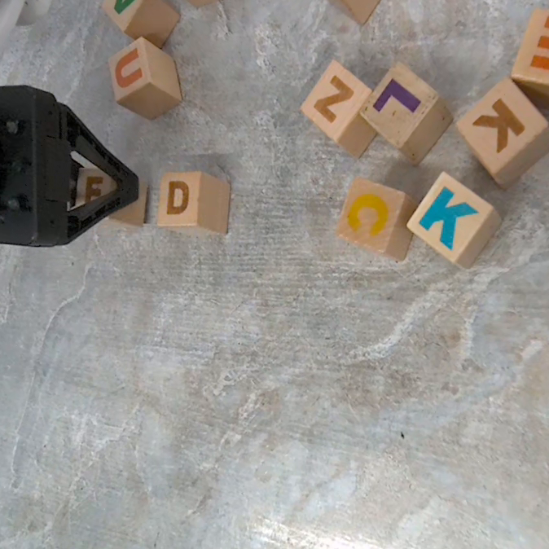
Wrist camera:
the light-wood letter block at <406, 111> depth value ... 10.3 inches
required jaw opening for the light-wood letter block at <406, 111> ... 1.5 inches
